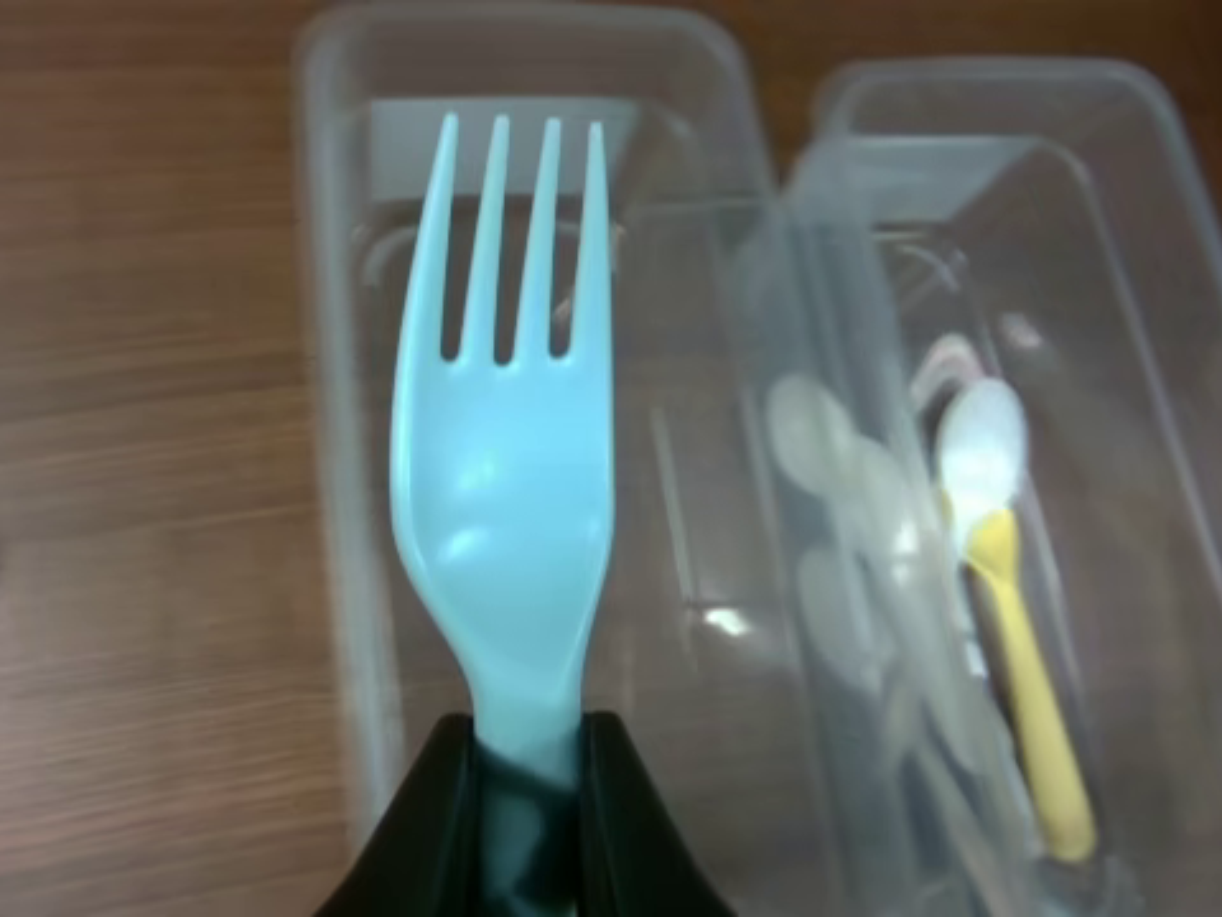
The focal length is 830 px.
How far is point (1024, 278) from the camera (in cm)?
37.3
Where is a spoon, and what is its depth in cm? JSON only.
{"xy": [983, 421], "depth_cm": 33.5}
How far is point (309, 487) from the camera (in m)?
0.30
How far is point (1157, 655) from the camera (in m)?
0.34
